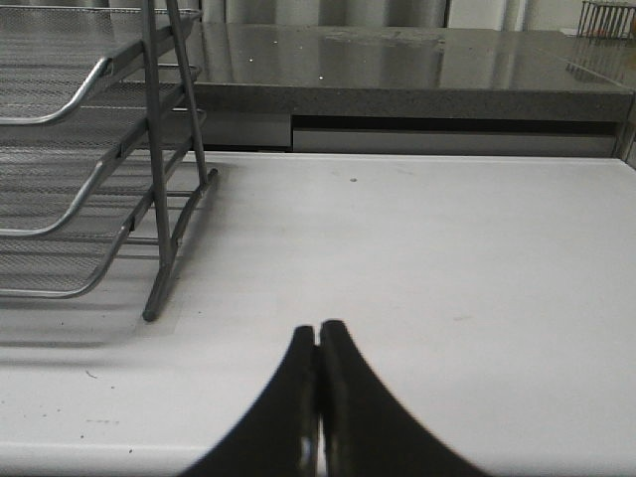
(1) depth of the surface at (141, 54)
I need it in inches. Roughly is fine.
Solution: 15
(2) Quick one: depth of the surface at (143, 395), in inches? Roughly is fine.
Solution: 13
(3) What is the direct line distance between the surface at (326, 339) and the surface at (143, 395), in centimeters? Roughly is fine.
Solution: 26
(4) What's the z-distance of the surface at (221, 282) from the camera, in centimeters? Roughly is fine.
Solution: 43
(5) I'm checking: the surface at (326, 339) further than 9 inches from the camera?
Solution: no
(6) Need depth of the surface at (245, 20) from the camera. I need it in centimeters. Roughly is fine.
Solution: 116
